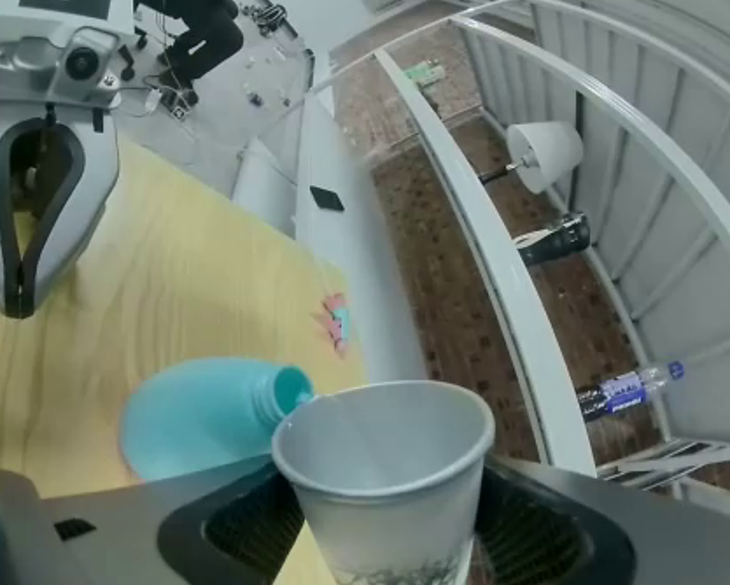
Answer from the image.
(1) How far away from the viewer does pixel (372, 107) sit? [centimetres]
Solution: ~219.0 cm.
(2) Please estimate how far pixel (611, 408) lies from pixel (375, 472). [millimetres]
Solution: ~465 mm.
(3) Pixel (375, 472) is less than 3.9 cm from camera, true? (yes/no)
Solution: No.
